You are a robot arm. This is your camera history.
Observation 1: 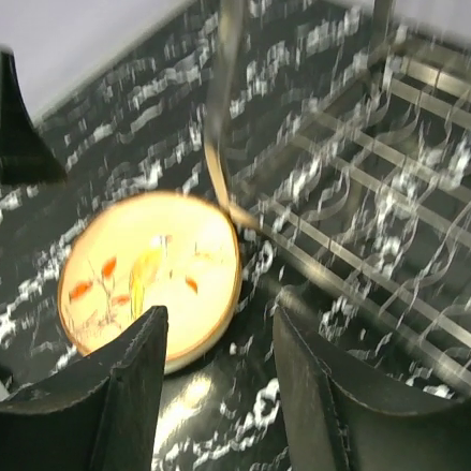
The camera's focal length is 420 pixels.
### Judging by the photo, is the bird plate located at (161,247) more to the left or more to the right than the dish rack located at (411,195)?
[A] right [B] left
[B] left

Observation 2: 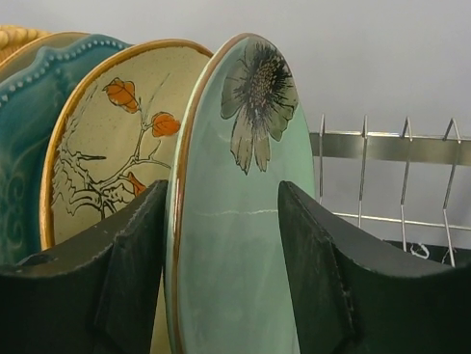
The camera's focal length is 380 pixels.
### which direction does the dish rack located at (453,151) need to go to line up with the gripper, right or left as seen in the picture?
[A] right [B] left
[B] left

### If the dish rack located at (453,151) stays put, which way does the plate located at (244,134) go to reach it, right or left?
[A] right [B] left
[A] right

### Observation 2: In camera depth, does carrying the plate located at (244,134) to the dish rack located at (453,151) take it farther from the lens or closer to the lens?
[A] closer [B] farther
[B] farther

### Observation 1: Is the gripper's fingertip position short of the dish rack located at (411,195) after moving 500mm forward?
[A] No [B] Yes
[A] No

